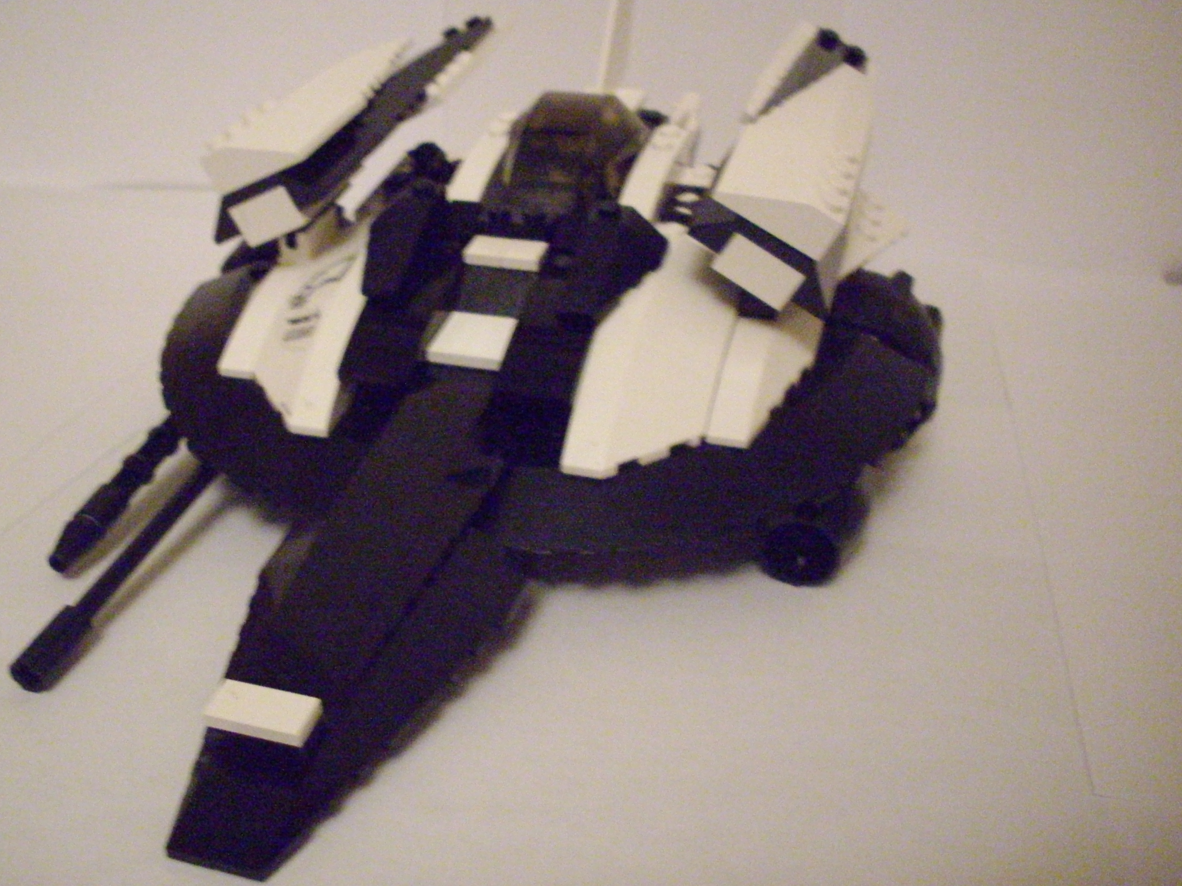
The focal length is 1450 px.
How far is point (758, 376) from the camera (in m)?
0.30
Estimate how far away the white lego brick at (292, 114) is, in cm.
34.9
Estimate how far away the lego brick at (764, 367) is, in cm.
30.9
